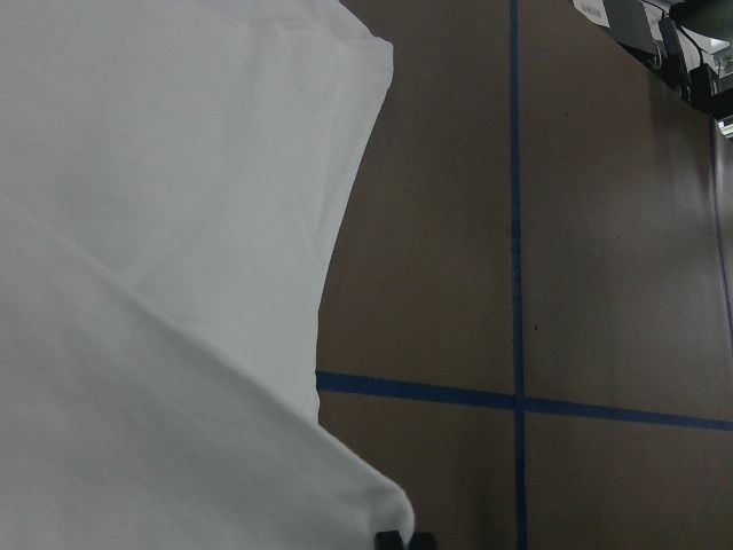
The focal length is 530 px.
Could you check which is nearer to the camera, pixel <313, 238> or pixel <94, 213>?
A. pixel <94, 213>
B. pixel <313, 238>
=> A.
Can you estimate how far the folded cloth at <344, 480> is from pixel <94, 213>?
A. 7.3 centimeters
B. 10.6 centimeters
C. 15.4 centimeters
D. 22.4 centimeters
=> C.
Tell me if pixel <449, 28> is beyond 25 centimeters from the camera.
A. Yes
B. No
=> A.
